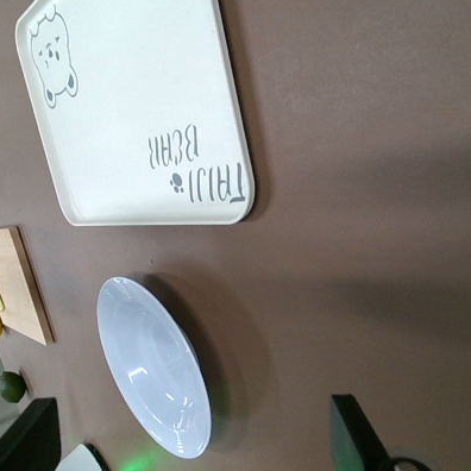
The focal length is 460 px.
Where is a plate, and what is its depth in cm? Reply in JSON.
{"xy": [150, 357], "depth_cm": 56.8}
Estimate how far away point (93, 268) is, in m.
0.647
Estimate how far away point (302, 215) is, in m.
0.331
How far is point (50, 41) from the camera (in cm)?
53.9
